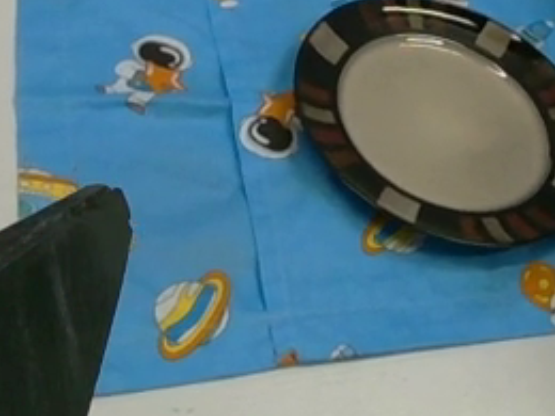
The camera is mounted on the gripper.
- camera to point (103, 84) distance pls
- approximately 53.1 centimetres
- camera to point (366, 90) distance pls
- approximately 57.0 centimetres
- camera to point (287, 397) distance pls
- approximately 44.4 centimetres
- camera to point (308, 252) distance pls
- approximately 49.3 centimetres
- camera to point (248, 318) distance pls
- approximately 46.1 centimetres
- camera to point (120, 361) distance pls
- approximately 43.5 centimetres
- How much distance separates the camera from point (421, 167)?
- approximately 54.3 centimetres
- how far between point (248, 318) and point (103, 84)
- approximately 17.8 centimetres
